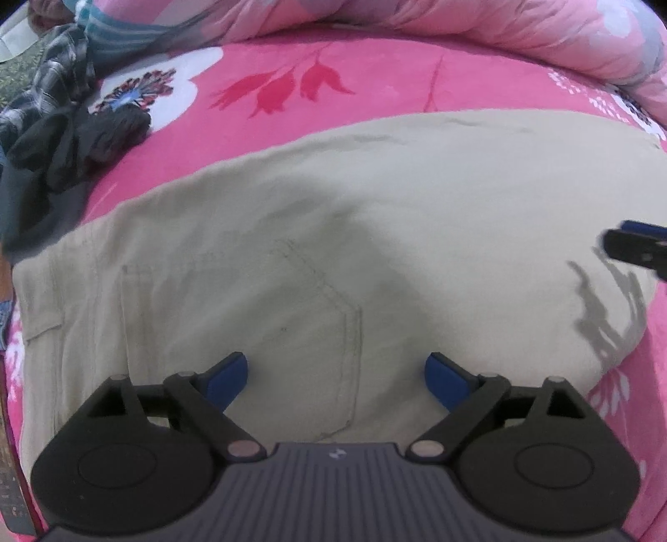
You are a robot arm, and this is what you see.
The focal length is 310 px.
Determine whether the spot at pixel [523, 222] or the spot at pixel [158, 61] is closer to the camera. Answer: the spot at pixel [523, 222]
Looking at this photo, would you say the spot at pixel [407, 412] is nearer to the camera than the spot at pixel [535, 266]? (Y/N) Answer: Y
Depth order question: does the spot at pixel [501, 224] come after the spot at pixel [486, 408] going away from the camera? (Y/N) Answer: Y
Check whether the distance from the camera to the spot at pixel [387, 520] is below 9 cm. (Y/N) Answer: Y
